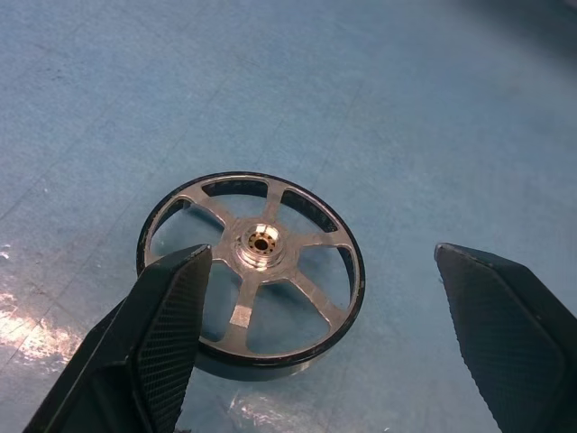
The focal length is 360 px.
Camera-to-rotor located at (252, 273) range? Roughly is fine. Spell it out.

fourteen centimetres

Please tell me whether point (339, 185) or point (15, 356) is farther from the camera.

point (339, 185)

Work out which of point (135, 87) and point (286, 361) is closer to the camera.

point (286, 361)

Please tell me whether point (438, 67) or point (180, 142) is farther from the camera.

point (438, 67)

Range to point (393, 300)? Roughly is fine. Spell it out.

seventeen centimetres

